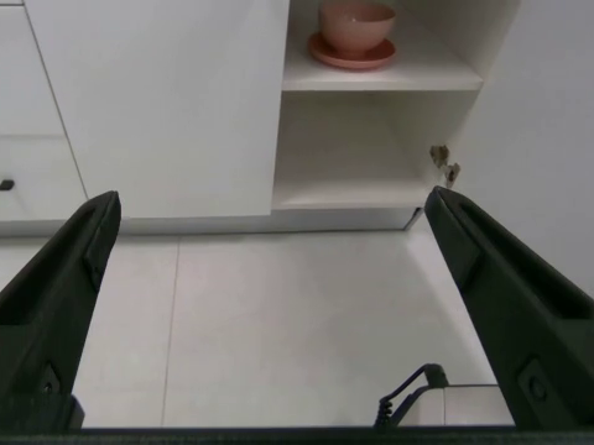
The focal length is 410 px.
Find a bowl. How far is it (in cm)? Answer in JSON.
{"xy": [349, 24], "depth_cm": 73.4}
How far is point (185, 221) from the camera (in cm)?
97.2
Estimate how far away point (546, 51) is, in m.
0.620
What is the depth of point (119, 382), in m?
0.752
